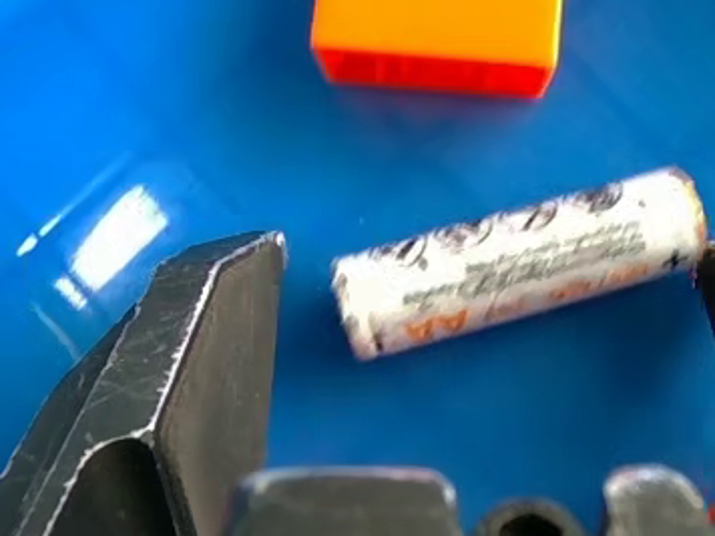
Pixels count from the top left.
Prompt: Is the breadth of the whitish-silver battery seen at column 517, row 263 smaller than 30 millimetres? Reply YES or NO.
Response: YES

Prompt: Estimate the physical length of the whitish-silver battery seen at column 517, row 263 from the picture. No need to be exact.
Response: about 47 millimetres

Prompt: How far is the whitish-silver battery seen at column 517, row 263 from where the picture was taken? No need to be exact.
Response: about 99 millimetres

